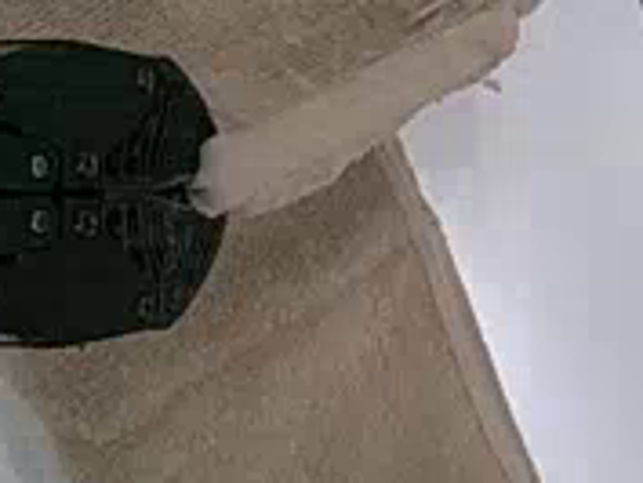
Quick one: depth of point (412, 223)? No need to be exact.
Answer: 34 cm
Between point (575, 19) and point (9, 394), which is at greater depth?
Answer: point (575, 19)
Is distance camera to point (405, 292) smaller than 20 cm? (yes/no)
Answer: no
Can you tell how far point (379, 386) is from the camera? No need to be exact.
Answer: 33 cm
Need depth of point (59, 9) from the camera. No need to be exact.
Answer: 28 cm
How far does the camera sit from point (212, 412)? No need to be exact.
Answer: 30 cm
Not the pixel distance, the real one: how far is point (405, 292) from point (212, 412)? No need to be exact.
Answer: 9 cm
